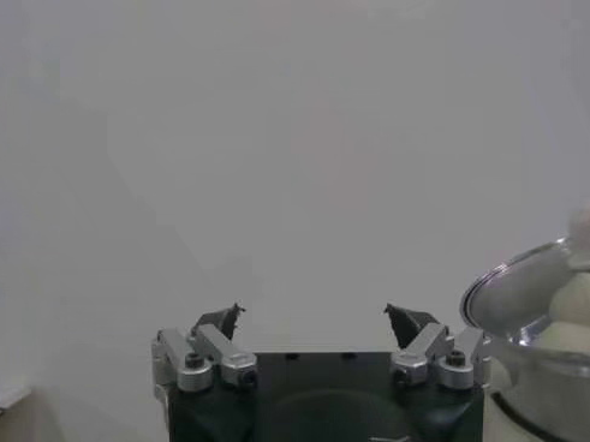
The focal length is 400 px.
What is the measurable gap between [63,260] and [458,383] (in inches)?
26.13

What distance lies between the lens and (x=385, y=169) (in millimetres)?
598

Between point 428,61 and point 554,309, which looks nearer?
point 554,309

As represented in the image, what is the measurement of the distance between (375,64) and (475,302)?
37.3 cm

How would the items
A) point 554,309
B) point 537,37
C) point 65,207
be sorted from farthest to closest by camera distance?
1. point 65,207
2. point 537,37
3. point 554,309

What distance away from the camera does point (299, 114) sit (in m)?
0.598

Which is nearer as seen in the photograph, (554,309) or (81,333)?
(554,309)

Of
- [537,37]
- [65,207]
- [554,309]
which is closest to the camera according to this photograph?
[554,309]

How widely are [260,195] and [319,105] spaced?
163mm

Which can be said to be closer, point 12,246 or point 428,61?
point 428,61

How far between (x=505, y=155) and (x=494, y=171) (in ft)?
0.090

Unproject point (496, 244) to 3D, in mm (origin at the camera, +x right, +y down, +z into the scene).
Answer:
(307, 35, 599)

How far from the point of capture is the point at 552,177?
58.5 centimetres

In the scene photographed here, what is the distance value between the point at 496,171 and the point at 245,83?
399mm

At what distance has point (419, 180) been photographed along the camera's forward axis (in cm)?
59.6

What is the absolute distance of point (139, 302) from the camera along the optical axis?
2.106 ft

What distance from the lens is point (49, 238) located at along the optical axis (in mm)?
643

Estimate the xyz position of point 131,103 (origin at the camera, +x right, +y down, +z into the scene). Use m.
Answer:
(-0.255, -0.183, 0.614)

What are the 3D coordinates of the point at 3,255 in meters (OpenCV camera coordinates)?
(-0.487, 0.057, 0.650)

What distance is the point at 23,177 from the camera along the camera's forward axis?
0.637 metres

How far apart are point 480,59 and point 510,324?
1.269 ft

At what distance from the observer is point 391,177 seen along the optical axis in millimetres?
598

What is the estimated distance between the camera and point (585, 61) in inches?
22.35
